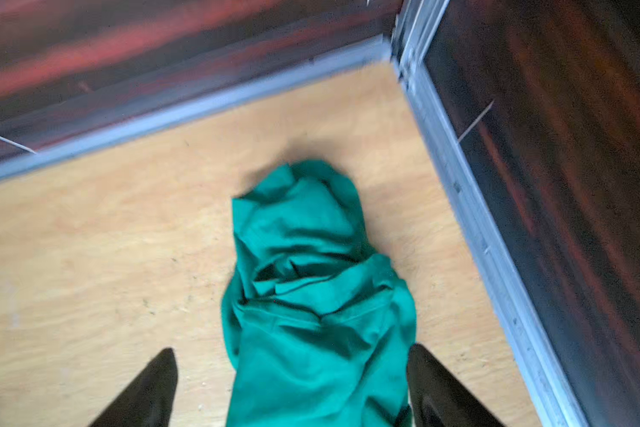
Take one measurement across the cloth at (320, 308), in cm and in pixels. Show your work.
Real size ~ 17.0 cm
Edge pixels: (221, 308), (415, 308)
Size in pixels = 415 - 221 = 194 px
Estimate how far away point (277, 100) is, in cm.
35.0
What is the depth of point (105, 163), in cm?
35.0
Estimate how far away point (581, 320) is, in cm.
23.1
